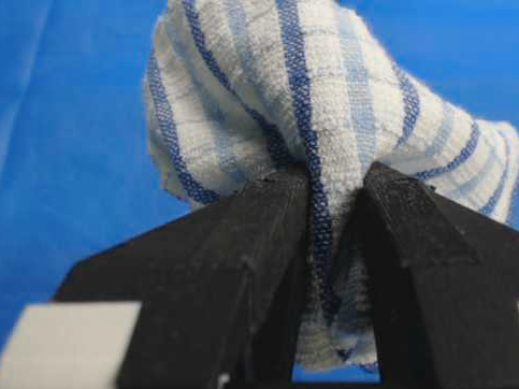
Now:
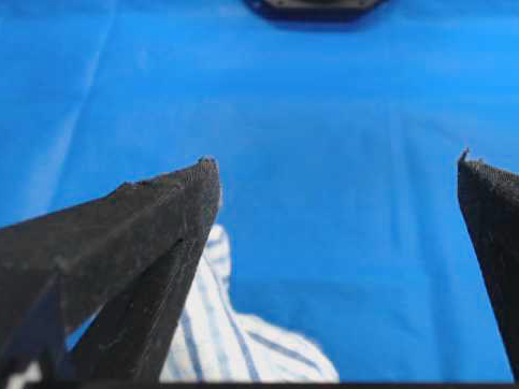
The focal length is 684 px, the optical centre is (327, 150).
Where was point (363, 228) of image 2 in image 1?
hidden
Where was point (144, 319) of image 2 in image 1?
on the gripper
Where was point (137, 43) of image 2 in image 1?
[79, 24]
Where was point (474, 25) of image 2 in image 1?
out of view
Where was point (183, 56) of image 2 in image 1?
[130, 38]
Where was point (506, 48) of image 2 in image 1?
[486, 21]
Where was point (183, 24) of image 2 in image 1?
[130, 0]
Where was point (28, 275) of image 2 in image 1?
on the gripper
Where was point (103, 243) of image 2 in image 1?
on the gripper
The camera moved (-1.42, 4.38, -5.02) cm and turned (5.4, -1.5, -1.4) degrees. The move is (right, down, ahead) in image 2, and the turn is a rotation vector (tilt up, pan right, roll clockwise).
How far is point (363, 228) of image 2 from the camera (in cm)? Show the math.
Match in image 1: hidden, so can't triangulate
Depth by eye ≈ 49.5 cm
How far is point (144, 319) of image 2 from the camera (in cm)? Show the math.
Match in image 1: it moves with the camera, so can't triangulate
Depth by eye ≈ 13.1 cm
